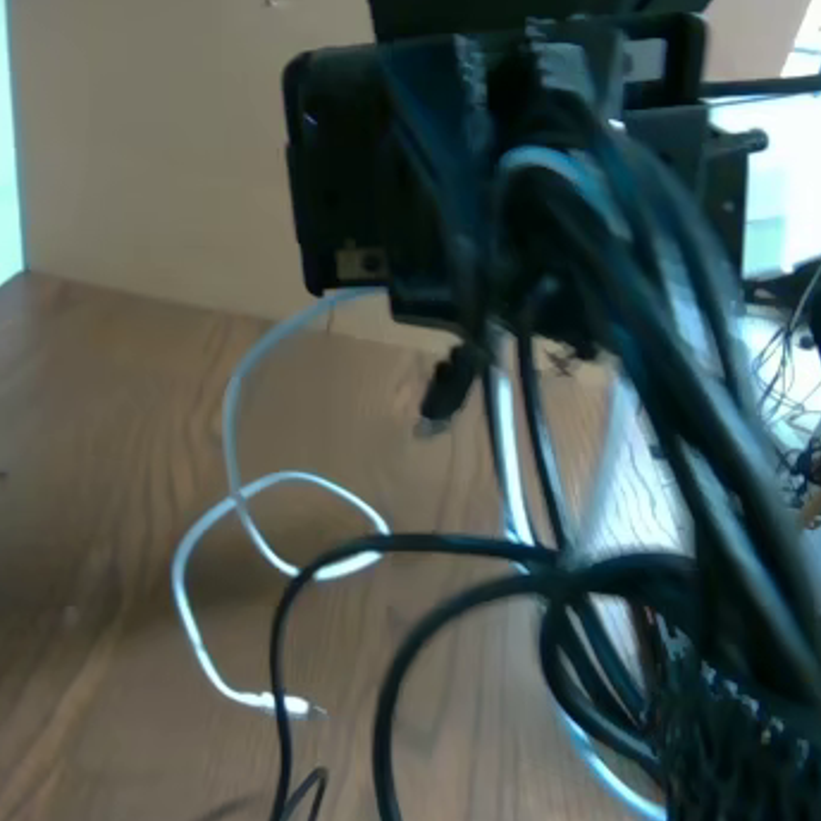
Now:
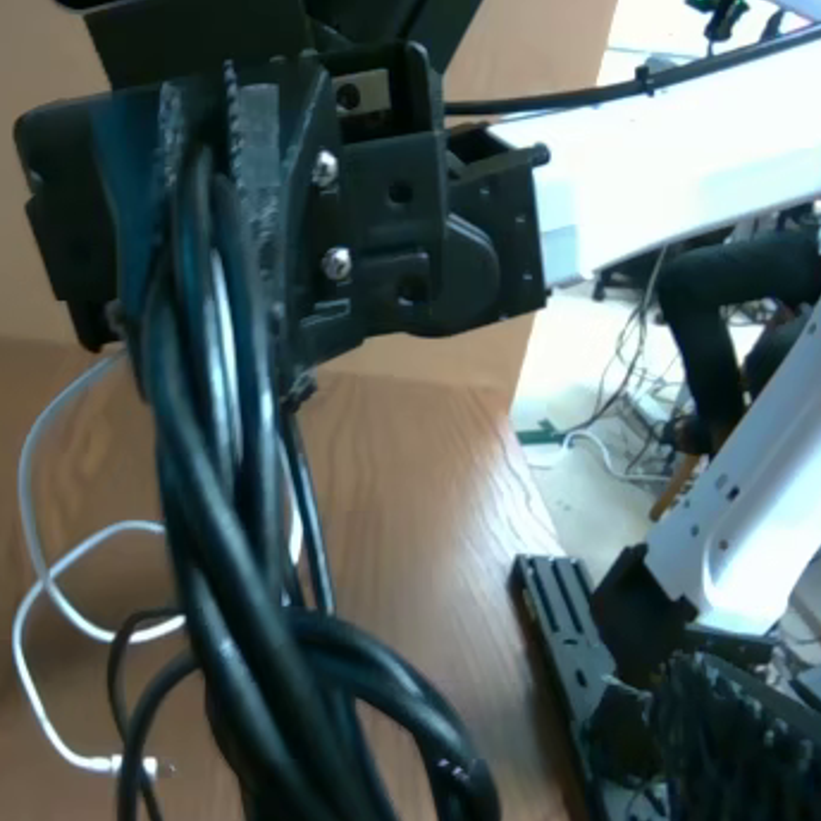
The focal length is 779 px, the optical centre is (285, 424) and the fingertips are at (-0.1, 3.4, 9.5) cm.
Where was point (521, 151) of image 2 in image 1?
[735, 136]
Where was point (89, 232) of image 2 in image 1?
[343, 183]
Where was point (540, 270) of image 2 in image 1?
[740, 260]
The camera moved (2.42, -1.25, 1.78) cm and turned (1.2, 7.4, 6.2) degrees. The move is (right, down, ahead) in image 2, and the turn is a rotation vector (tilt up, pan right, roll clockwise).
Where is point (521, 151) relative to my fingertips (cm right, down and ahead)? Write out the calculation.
In image 1: (735, 136)
Lens distortion: small
Corrected for the turn = (735, 136) rotated by (-1.2, -7.4, -6.2) degrees = (577, 132)
Shift in x = 577 - 521 = 56 px
Pixels from centre = 577 - 285 = 292 px
Depth = (focal length * move right - pixels from centre * move ahead) / shift = (779 * 2.42 - 292 * 1.78) / 56 = (1885.18 - 519.76) / 56 = 1365.42 / 56 = 24.4 cm
Right of the camera = (x - centre x) * depth / focal length = (521 - 285) * 24.4 / 779 = 7.4 cm
Down from the camera = (y - centre y) * depth / focal length = (151 - 424) * 24.4 / 779 = -8.6 cm
From the fingertips = (right, down, depth) - fingertips = (7.4, -8.6, 24.4) - (-0.1, 3.4, 9.5) = (7.5, -12.0, 14.9) cm
If I closed now, would that point be between the fingertips? no
